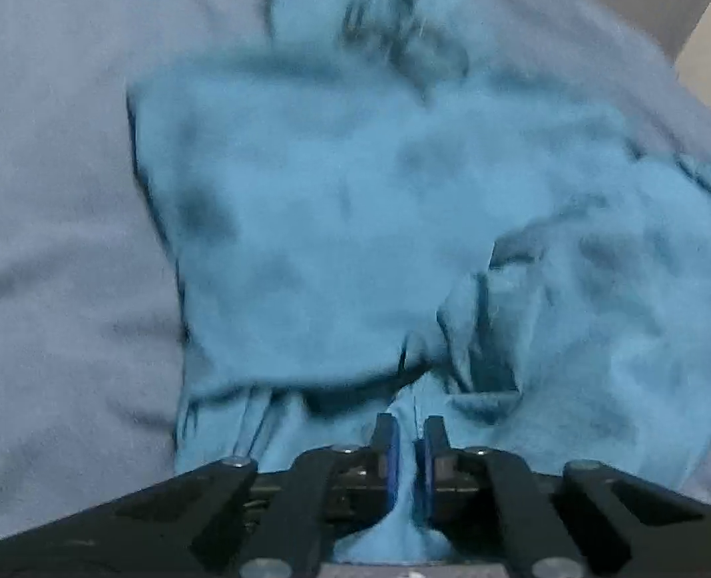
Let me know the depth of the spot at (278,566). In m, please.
0.061 m.
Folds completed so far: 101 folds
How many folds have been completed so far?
101 folds
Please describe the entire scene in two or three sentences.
A teal cloth item, partly folded and partly bunched up, lies on a wrinkled surface of greyish fabric. The two dark fingers of a gripper extend from the bottom edge of the view, with part of the teal cloth between their tips. The image is somewhat blurry, and a small beige area is visible in the upper right corner.
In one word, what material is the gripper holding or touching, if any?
Fabric
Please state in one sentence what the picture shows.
The picture shows a black two-fingered gripper over a crumpled teal cloth item lying on a greyish fabric surface.
